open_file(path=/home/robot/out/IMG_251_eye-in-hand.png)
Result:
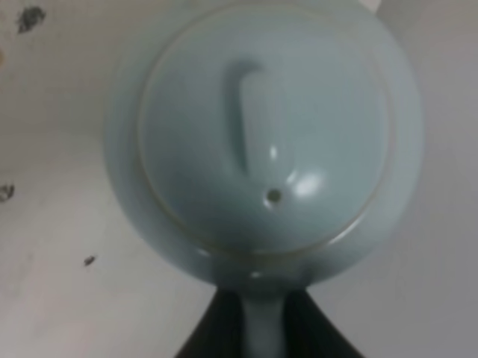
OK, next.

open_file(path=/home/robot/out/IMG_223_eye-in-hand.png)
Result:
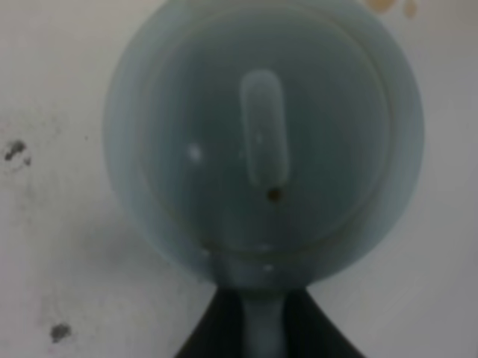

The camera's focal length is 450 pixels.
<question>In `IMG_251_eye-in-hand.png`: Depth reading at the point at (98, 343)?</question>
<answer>About 37.5cm</answer>
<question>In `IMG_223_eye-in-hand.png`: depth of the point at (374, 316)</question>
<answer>About 32.1cm</answer>
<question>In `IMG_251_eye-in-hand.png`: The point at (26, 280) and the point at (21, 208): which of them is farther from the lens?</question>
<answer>The point at (26, 280)</answer>
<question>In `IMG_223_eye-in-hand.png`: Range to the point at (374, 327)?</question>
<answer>About 32.6cm</answer>
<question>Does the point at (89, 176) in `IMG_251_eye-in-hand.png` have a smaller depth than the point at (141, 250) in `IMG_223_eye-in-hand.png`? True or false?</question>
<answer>False</answer>
